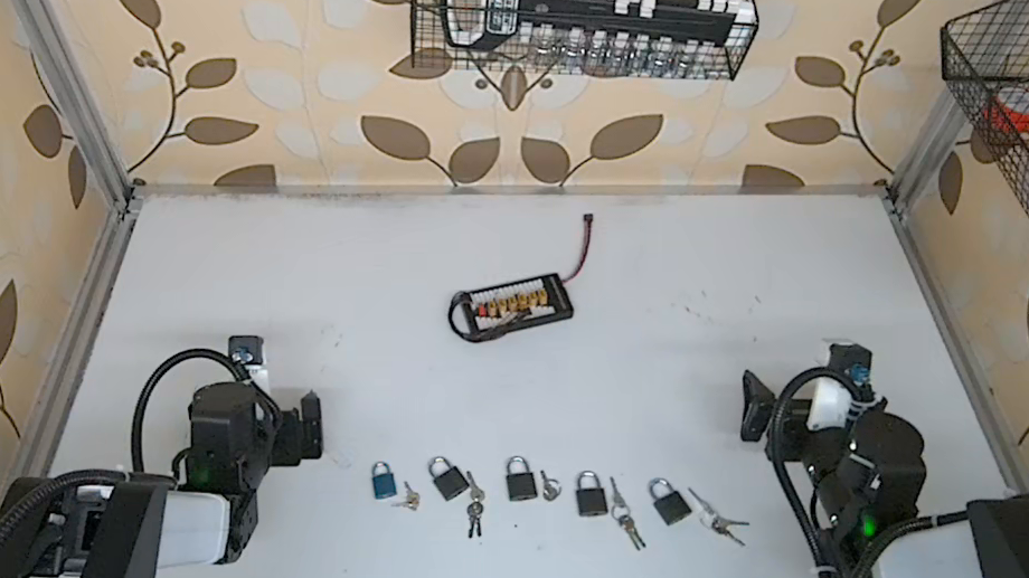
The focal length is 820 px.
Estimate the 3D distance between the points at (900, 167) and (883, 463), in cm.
68.4
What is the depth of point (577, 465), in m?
0.940
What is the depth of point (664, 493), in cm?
92.8
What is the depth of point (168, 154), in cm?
123.3
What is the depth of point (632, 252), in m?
1.172
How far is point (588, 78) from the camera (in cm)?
112.4
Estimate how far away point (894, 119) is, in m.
1.165
